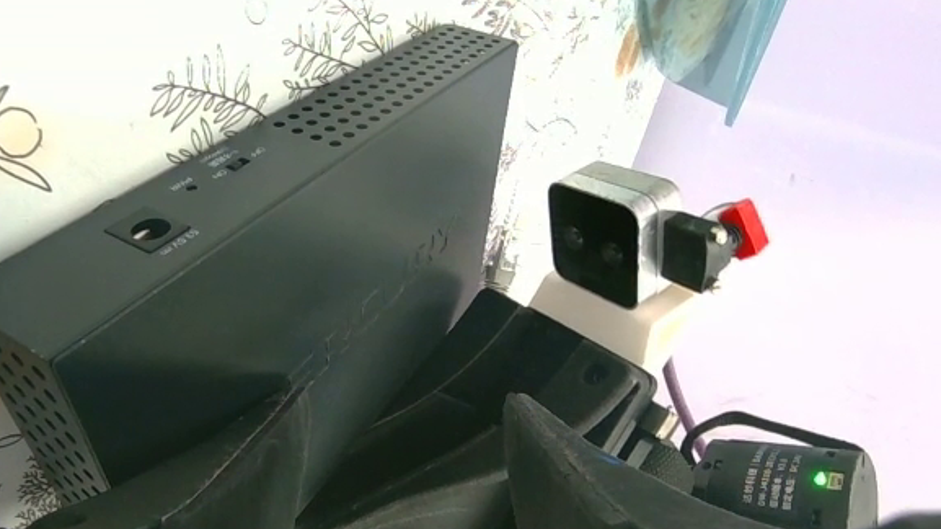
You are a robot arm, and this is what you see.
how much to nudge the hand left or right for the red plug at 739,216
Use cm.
11.1 cm to the right

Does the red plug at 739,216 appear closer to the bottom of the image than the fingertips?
no

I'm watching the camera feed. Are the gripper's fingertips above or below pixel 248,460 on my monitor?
above

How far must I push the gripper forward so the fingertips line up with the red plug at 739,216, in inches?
3.2 in

